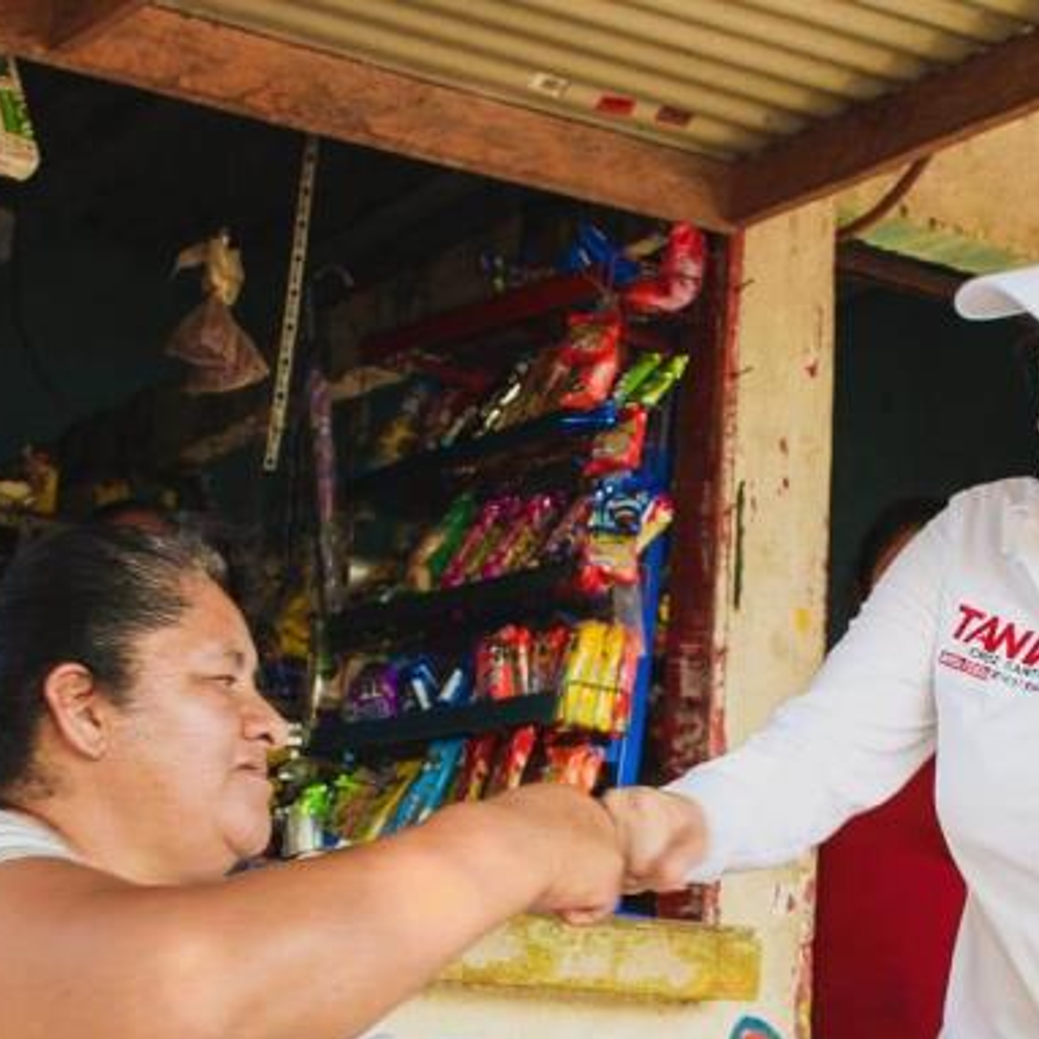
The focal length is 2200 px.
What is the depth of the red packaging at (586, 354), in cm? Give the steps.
Opposite edges: (593, 313), (589, 410)
True size ≈ 17.6 cm
Size in the image = sqrt((593 - 589)^2 + (410 - 313)^2) = 97 px
Depth = focal length * true size / size in the image = 2200 * 17.6 / 97 = 399.2 cm
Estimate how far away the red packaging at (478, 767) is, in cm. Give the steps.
Opposite edges: (489, 733), (469, 802)
True size ≈ 13.3 cm
Size in the image = sqrt((489 - 469)^2 + (802 - 733)^2) = 72 px
Depth = focal length * true size / size in the image = 2200 * 13.3 / 72 = 406.4 cm
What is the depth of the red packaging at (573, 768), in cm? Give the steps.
Opposite edges: (542, 768), (603, 768)
True size ≈ 11.0 cm
Size in the image = 603 - 542 = 61 px
Depth = focal length * true size / size in the image = 2200 * 11.0 / 61 = 396.7 cm
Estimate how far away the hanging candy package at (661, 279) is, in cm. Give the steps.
Opposite edges: (699, 228), (636, 314)
True size ≈ 19.4 cm
Size in the image = sqrt((699 - 636)^2 + (314 - 228)^2) = 107 px
Depth = focal length * true size / size in the image = 2200 * 19.4 / 107 = 398.9 cm
